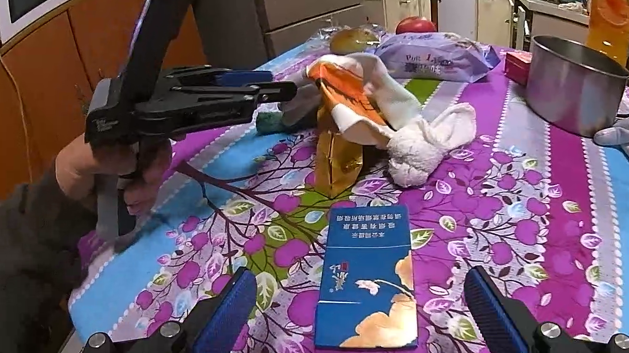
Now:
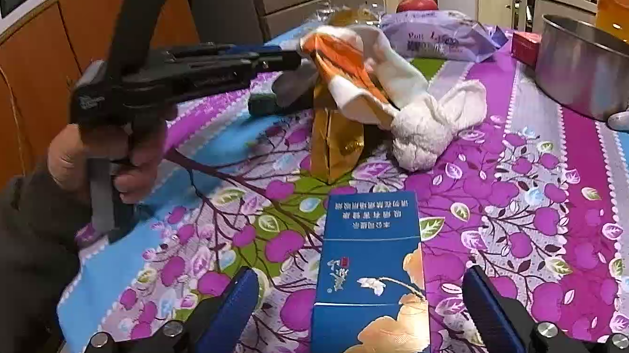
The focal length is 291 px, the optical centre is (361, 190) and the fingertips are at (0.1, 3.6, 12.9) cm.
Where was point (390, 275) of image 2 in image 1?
[383, 277]
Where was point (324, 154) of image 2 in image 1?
[327, 172]
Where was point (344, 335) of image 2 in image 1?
[343, 328]
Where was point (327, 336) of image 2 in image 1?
[329, 329]
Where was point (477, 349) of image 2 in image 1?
[460, 343]
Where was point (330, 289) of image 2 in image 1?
[332, 289]
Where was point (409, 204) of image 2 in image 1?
[402, 217]
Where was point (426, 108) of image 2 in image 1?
[419, 131]
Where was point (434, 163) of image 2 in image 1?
[425, 180]
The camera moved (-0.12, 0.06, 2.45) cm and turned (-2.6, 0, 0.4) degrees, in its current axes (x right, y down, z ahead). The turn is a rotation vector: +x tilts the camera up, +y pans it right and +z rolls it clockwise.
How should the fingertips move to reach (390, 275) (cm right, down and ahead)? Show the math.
In image 1: (383, 277)
Lens distortion: small
Without the rotation = (383, 277) rotated by (2.6, 0, -0.4) degrees = (383, 263)
Parallax in y = 263 - 275 = -12 px
Pixels from centre = 263 - 190 = 73 px
Depth = (focal length · move down - pixels from centre · move ahead) / parallax = (291 · 0.06 - 73 · 2.45) / (-12) = (17.46 - 178.85) / (-12) = -161.39 / (-12) = 13.4 cm
Right of the camera ≈ 1.4 cm
Down from the camera ≈ 4.1 cm
Offset = (right, down, depth) - fingertips = (1.4, 4.1, 13.4) - (0.1, 3.6, 12.9) = (1.3, 0.5, 0.5) cm
Between the fingers? yes
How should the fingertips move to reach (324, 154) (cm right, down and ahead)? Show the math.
In image 1: (327, 172)
Lens distortion: small
Without the rotation = (327, 172) rotated by (2.6, 0, -0.4) degrees = (327, 159)
Parallax in y = 159 - 154 = 5 px, too small to triangulate
Depth ≈ 20.0 cm
Right of the camera = (x - centre x) · depth / focal length = (324 - 361) · 20.0 / 291 = -2.5 cm
Down from the camera = (y - centre y) · depth / focal length = (154 - 190) · 20.0 / 291 = -2.5 cm
Offset = (right, down, depth) - fingertips = (-2.5, -2.5, 20.0) - (0.1, 3.6, 12.9) = (-2.6, -6.1, 7.1) cm
Between the fingers? no
